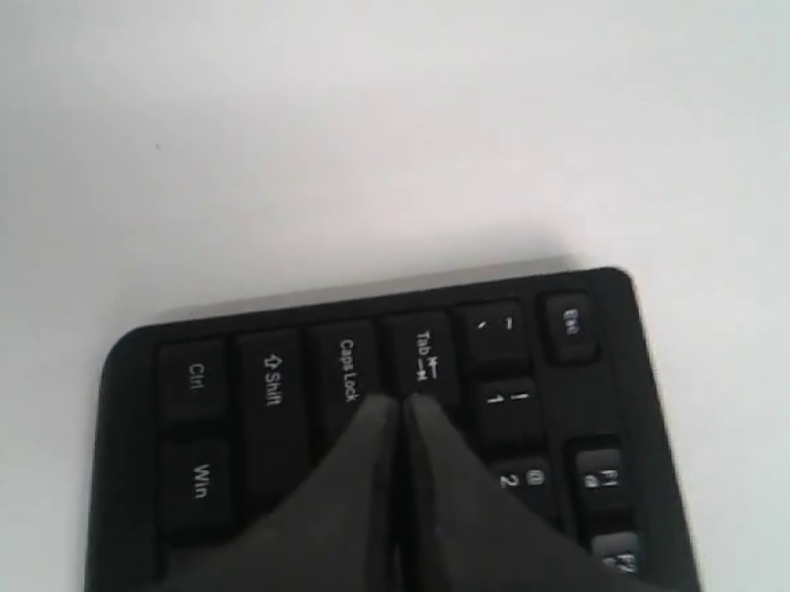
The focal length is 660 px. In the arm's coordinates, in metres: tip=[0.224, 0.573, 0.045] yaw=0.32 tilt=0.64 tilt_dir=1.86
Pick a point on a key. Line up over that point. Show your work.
Key: at (269, 357)
Going straight down, the gripper lands at: (387, 481)
Gap right in the image ~ -0.032 m
Gap up in the image ~ 0.028 m
Image right, in the arm's axes = (cos(yaw), sin(yaw)) = (cos(0.32), sin(0.32)) = (0.949, 0.315)
Image up, in the arm's axes = (-sin(yaw), cos(yaw)) = (-0.315, 0.949)
Move = gap right * image right + gap up * image up = -0.032 * (0.949, 0.315) + 0.028 * (-0.315, 0.949) = (-0.039, 0.016) m
New position = tip + move = (0.224, 0.573) + (-0.039, 0.016) = (0.185, 0.589) m
Length of the move = sqrt((-0.039)**2 + 0.016**2) = 0.042 m
Lined up to begin with (within 0.02 m)? 0.042 >= 0.02, so no
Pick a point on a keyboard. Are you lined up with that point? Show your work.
Keyboard: at (222, 410)
Going straight down, the gripper lands at: (387, 481)
Gap right in the image ~ -0.041 m
Gap up in the image ~ 0.016 m
Image right, in the arm's axes = (cos(yaw), sin(yaw)) = (cos(0.32), sin(0.32)) = (0.949, 0.315)
Image up, in the arm's axes = (-sin(yaw), cos(yaw)) = (-0.315, 0.949)
Move = gap right * image right + gap up * image up = -0.041 * (0.949, 0.315) + 0.016 * (-0.315, 0.949) = (-0.044, 0.002) m
New position = tip + move = (0.224, 0.573) + (-0.044, 0.002) = (0.180, 0.575) m
Length of the move = sqrt((-0.044)**2 + 0.002**2) = 0.044 m
Lined up (within 0.02 m)? 0.044 >= 0.02, so no
